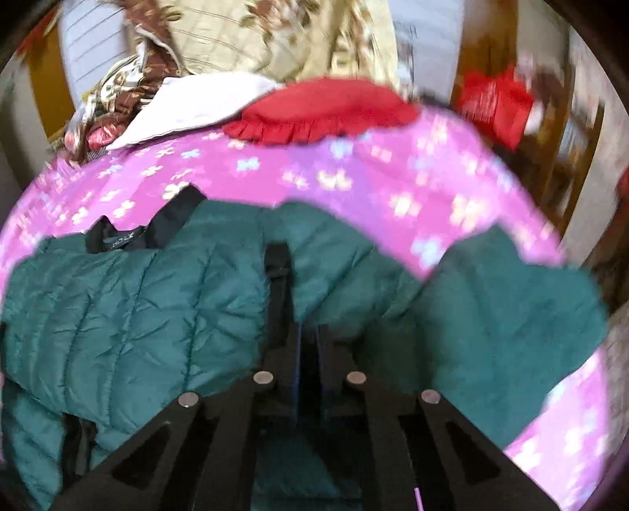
> At what distance from the camera does the jacket at (130, 315) appear? (Unit: inches)
5.2 inches
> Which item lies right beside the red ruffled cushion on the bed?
A white pillow or folded cloth lies right next to it.
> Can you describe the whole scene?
A dark green quilted garment is spread out in front of a black gripper. Behind it are a red ruffled cushion, a white pillow-like item and some patterned fabrics. A wooden chair and a bright red bag can be seen in the background on the right.
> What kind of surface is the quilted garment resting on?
It is resting on a bed-like surface with a pink and purple cover patterned with small pale shapes.
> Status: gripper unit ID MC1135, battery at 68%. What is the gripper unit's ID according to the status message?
MC1135
> Find the distance between the spot at pixel (252, 291) and the camera. (Unit: inches)
6.3 inches
